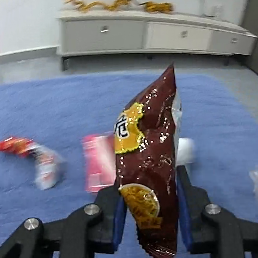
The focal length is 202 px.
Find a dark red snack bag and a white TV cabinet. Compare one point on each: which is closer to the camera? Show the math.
Dark red snack bag: pixel (147, 156), depth ≈ 9.9 cm
White TV cabinet: pixel (149, 35), depth ≈ 145.8 cm
Depths: 9.9 < 145.8
Closer to the camera: dark red snack bag
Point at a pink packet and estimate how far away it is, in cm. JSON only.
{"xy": [98, 163], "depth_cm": 21.8}
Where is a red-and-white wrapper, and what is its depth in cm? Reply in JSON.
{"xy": [37, 156], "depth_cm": 23.7}
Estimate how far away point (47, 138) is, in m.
0.27
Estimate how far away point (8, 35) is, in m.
1.25
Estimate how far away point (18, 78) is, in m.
1.21
